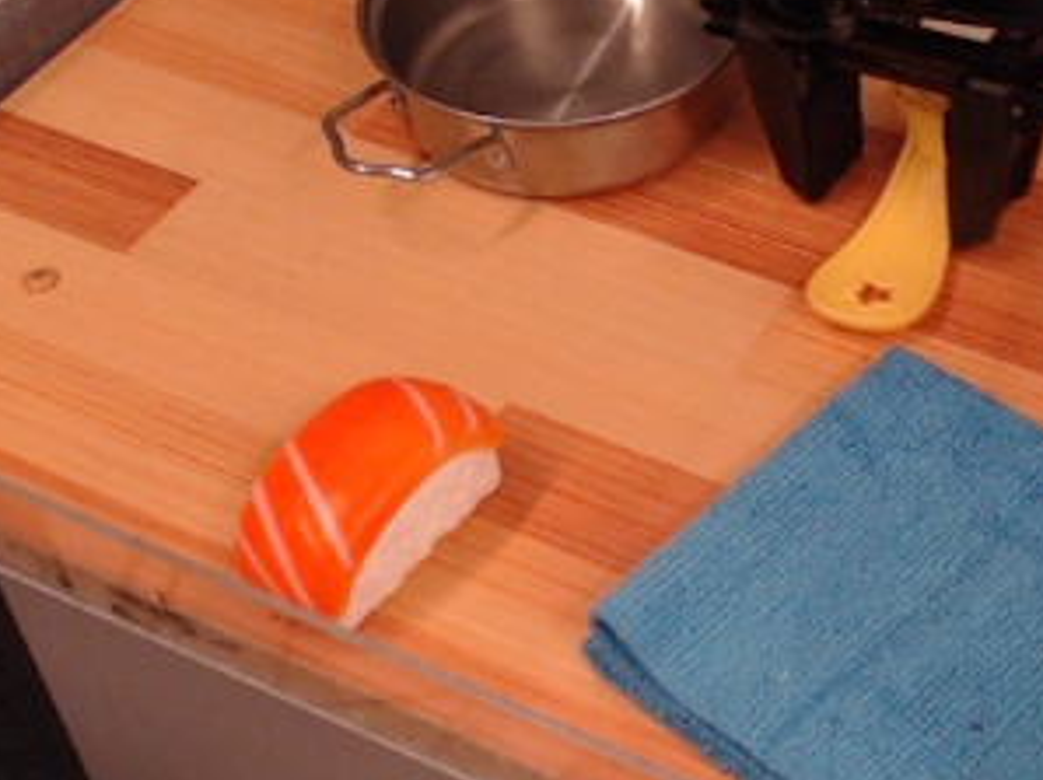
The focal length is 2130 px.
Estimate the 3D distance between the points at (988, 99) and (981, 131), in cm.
0.9
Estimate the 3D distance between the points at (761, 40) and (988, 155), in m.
0.059
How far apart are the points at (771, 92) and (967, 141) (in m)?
0.051
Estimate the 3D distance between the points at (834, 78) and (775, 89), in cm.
2.1
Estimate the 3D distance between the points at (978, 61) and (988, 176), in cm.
2.6
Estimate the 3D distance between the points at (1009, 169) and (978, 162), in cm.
0.7
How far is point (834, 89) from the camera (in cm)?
51.1
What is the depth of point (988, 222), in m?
0.489
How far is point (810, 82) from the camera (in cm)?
49.8
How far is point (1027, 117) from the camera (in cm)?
47.3
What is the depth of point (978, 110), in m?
0.467
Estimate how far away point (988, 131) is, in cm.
46.9
